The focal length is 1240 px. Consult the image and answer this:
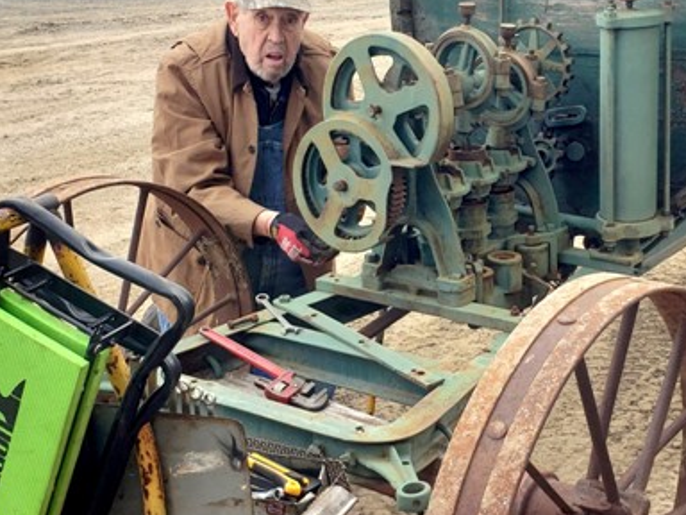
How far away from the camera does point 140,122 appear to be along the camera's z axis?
8.59 m

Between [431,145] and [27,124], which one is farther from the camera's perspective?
[27,124]

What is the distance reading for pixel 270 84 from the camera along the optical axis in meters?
3.71

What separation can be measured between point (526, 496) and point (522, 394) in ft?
1.07

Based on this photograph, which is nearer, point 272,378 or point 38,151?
point 272,378

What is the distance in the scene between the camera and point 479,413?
7.33ft

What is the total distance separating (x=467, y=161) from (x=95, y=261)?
4.07 feet

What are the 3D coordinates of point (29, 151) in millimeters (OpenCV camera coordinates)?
(-1936, -661, 7880)

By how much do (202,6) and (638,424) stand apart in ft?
35.1

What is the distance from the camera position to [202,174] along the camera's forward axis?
11.8 feet

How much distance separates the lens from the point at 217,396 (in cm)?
273

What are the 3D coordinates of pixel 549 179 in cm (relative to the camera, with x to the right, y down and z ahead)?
(56, -21, 336)

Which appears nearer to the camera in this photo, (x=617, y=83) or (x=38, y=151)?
(x=617, y=83)

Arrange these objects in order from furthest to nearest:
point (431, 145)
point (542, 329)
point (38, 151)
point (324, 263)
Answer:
point (38, 151), point (324, 263), point (431, 145), point (542, 329)

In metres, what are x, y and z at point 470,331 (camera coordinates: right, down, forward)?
(0.52, 0.30, 5.05)

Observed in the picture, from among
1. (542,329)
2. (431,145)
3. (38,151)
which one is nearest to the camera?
(542,329)

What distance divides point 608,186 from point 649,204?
0.46 ft

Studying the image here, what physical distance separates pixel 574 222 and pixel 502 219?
11.6 inches

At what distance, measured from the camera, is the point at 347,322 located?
366cm

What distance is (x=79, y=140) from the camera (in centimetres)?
812

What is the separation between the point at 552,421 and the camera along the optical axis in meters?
4.20

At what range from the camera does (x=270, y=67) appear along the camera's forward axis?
3.62 meters

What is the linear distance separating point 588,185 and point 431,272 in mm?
628
